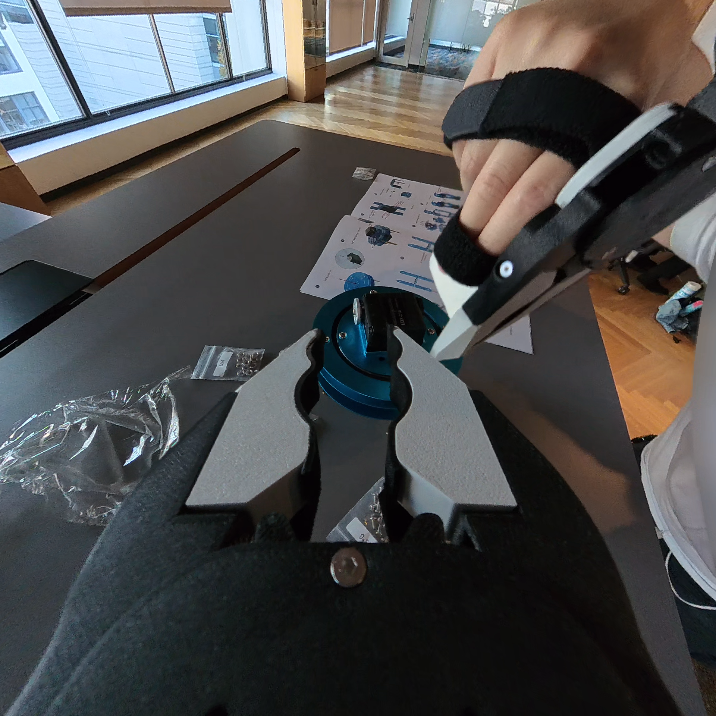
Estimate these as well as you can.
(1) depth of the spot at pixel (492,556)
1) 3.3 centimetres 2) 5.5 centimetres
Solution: 2)
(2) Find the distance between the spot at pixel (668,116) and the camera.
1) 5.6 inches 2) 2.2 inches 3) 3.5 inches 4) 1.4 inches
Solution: 3)
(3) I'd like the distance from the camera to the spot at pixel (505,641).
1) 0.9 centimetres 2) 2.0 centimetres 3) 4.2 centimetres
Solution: 3)
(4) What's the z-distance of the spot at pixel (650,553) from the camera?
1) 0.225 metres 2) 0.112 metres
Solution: 1)
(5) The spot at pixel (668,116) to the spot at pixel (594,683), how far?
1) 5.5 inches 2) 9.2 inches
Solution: 1)
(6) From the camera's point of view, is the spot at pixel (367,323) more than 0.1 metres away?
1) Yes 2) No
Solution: 1)
